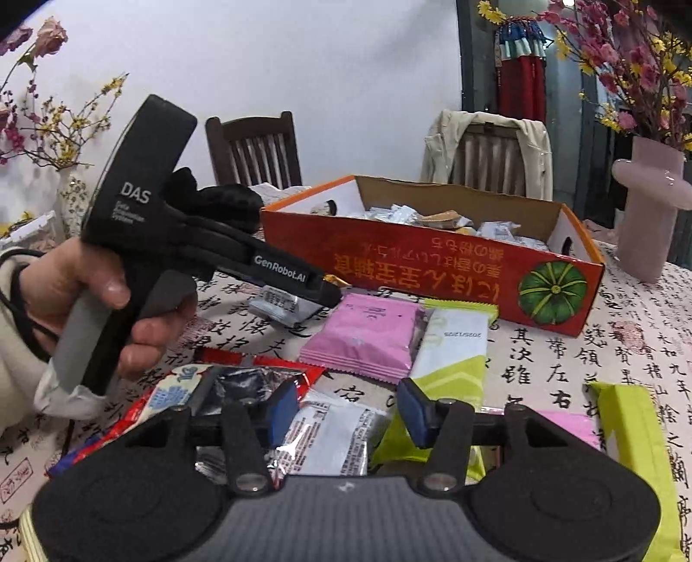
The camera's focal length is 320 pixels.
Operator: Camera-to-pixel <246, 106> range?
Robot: 34.4 inches.
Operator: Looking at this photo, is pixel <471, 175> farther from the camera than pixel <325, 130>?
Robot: No.
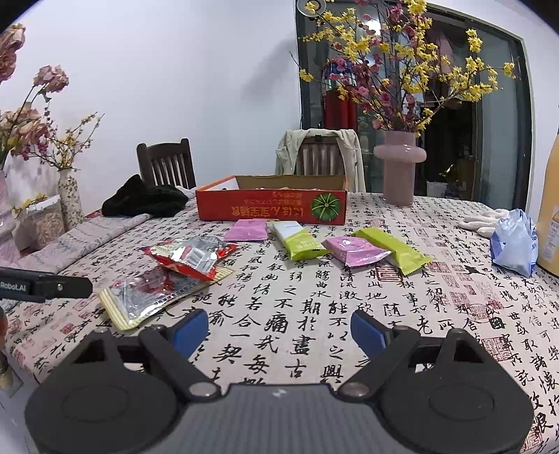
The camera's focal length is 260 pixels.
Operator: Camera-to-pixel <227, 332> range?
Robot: 9.3 inches.
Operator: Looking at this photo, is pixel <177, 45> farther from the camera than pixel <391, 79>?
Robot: Yes.
